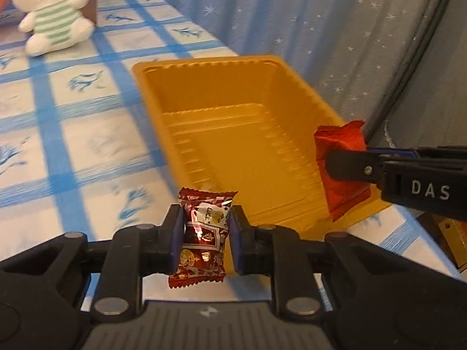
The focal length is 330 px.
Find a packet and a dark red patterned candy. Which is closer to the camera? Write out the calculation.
Packet: at (341, 141), depth ~ 20.3 cm
Dark red patterned candy: at (202, 242), depth ~ 13.7 cm
Depths: 13.7 < 20.3
Closer to the camera: dark red patterned candy
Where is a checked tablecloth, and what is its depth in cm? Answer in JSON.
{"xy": [19, 118], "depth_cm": 36.9}
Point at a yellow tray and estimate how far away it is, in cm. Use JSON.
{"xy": [216, 136], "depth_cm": 41.0}
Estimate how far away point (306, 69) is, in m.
1.14
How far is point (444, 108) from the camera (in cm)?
93.9
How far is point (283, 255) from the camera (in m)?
0.08
